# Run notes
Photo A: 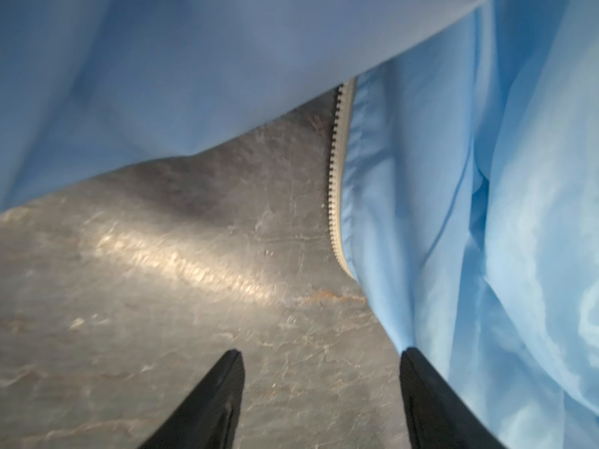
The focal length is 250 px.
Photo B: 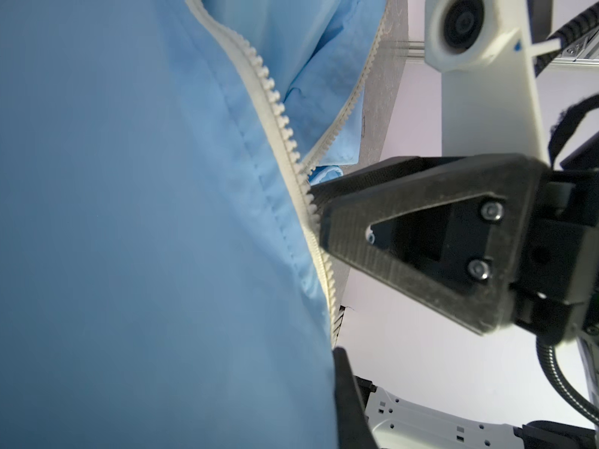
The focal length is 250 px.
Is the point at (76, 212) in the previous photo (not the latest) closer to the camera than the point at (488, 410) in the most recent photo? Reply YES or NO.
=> YES
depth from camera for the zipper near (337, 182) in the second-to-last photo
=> about 0.139 m
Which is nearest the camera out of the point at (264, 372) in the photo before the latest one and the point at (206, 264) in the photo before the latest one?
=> the point at (206, 264) in the photo before the latest one
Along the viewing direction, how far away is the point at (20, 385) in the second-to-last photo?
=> about 0.127 m
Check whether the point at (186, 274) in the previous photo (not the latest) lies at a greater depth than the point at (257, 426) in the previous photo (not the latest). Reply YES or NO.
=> NO
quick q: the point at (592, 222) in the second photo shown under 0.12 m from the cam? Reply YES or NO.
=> YES
